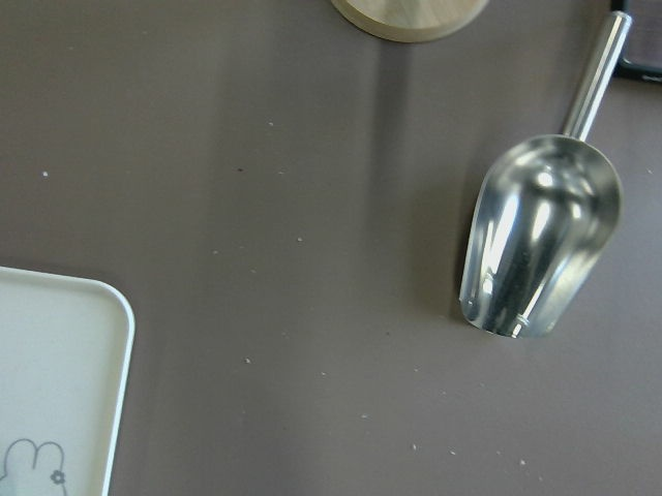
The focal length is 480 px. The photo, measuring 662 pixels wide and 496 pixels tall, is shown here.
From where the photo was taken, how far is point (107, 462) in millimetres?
348

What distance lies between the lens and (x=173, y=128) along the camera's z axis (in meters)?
0.372

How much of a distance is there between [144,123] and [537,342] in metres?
0.348

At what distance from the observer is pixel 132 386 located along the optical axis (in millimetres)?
355

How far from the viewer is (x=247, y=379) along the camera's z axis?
354mm

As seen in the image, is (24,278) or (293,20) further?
(293,20)

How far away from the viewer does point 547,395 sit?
364mm

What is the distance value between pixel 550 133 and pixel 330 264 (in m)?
0.205

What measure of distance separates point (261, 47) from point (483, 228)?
225mm

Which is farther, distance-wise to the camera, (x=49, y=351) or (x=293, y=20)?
(x=293, y=20)

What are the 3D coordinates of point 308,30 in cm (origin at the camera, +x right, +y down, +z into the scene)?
(-1.9, -17.3, 38.3)

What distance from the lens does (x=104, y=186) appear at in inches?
14.42

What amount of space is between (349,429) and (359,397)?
0.081 feet

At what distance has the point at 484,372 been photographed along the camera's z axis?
1.197 ft

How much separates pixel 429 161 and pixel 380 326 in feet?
0.439

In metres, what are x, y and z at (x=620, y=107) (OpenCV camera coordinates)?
(0.232, -0.112, 0.385)

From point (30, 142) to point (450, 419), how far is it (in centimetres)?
38.6

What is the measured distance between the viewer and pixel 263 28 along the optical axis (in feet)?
1.254

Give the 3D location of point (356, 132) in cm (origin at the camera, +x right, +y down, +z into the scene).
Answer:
(1.9, -8.9, 37.3)

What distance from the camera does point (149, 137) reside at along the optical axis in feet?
1.217
